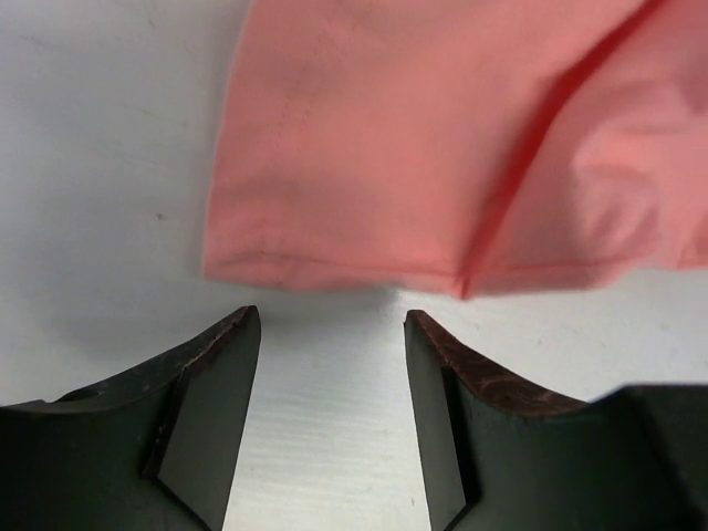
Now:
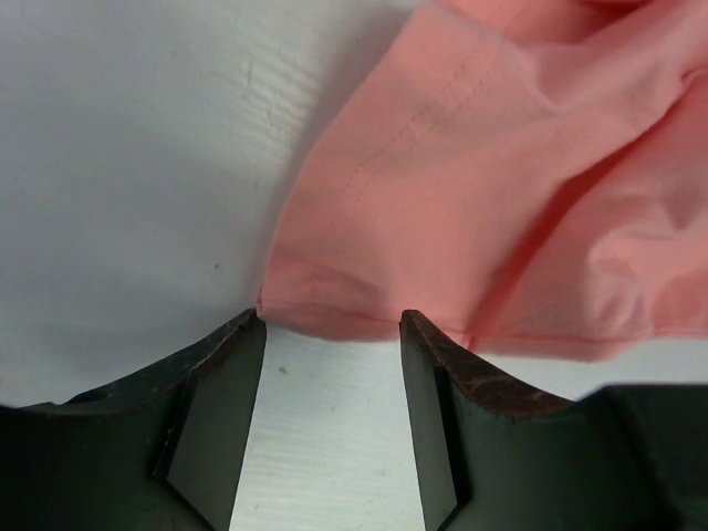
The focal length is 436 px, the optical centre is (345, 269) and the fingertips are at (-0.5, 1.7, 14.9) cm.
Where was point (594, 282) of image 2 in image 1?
[582, 192]
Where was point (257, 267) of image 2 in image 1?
[197, 217]
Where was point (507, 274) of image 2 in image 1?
[498, 201]
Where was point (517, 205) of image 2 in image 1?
[493, 116]
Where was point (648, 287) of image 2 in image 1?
[662, 192]
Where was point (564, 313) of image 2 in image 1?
[558, 236]
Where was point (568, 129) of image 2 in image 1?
[540, 11]
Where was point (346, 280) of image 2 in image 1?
[302, 224]
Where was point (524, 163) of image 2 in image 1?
[491, 62]
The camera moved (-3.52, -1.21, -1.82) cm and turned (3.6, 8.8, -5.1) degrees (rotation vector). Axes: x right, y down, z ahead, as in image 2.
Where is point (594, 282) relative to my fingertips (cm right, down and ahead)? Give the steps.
In image 1: (582, 192)
Lens distortion: small
Without the rotation = (582, 192) rotated by (-3.6, -8.8, 5.1) degrees = (504, 241)
Shift in x = 504 - 594 = -90 px
Pixels from centre = 504 - 345 = 159 px
Depth = (focal length × move right - pixels from centre × move ahead) / shift = (436 × (-3.52) - 159 × (-1.82)) / (-90) = (-1534.72 - (-289.38)) / (-90) = -1245.34 / (-90) = 13.8 cm
Right of the camera = (x - centre x) × depth / focal length = (594 - 345) × 13.8 / 436 = 7.9 cm
Down from the camera = (y - centre y) × depth / focal length = (282 - 269) × 13.8 / 436 = 0.4 cm
From the fingertips = (right, down, depth) - fingertips = (7.9, 0.4, 13.8) - (-0.5, 1.7, 14.9) = (8.4, -1.3, -1.1) cm
Between the fingers? no
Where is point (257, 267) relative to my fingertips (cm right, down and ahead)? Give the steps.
In image 1: (197, 217)
Lens distortion: small
Without the rotation = (197, 217) rotated by (-3.6, -8.8, 5.1) degrees = (123, 225)
Shift in x = 123 - 257 = -134 px
Pixels from centre = 123 - 345 = -222 px
Depth = (focal length × move right - pixels from centre × move ahead) / shift = (436 × (-3.52) - (-222) × (-1.82)) / (-134) = (-1534.72 - 404.04) / (-134) = -1938.76 / (-134) = 14.5 cm
Right of the camera = (x - centre x) × depth / focal length = (257 - 345) × 14.5 / 436 = -2.9 cm
Down from the camera = (y - centre y) × depth / focal length = (267 - 269) × 14.5 / 436 = -0.1 cm
From the fingertips = (right, down, depth) - fingertips = (-2.9, -0.1, 14.5) - (-0.5, 1.7, 14.9) = (-2.4, -1.8, -0.4) cm
Between the fingers? maybe
